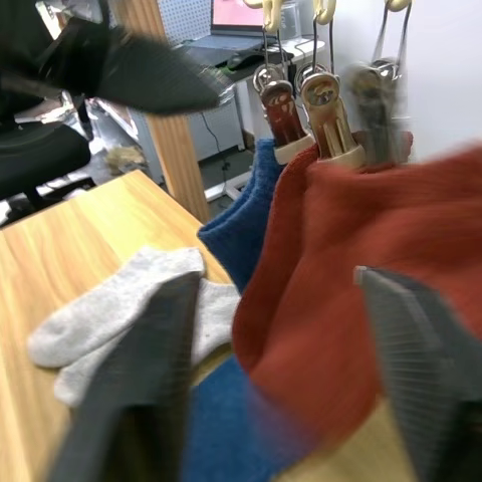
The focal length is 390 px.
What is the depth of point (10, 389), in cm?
38.4
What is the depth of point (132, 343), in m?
0.072
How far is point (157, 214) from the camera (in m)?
0.596
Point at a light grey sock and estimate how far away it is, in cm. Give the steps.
Position in the image: (93, 318)
Edge pixels: (34, 362), (189, 248)
Apparent size = sqrt((189 - 34)**2 + (362 - 248)**2) = 192 px
True size ~ 20.8 cm
Distance from the camera = focal length * true size / apparent size = 390 * 20.8 / 192 = 42.2 cm
